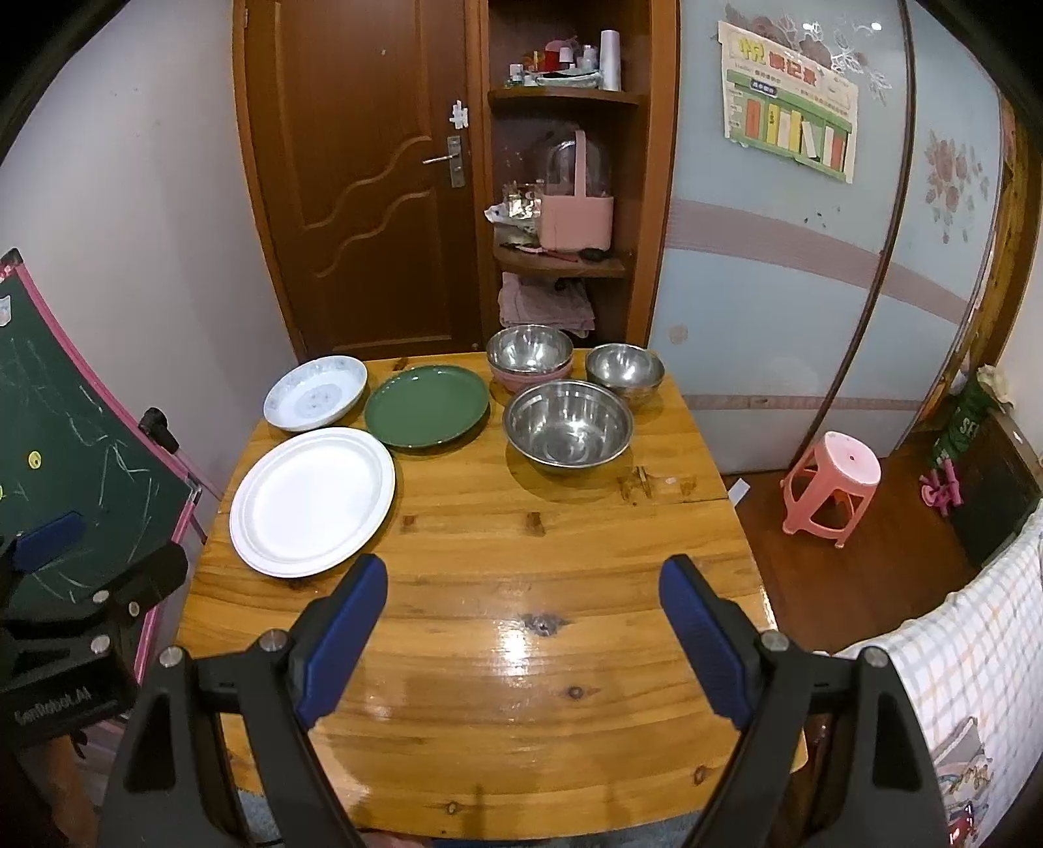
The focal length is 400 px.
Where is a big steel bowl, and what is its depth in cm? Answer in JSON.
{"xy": [562, 422], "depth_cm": 50.7}
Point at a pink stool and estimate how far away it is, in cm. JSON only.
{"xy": [841, 469], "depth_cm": 93.2}
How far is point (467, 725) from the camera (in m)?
0.27
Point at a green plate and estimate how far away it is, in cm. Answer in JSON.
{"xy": [429, 404], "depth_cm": 54.9}
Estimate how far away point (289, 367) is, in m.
1.49
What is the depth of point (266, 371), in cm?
131.1
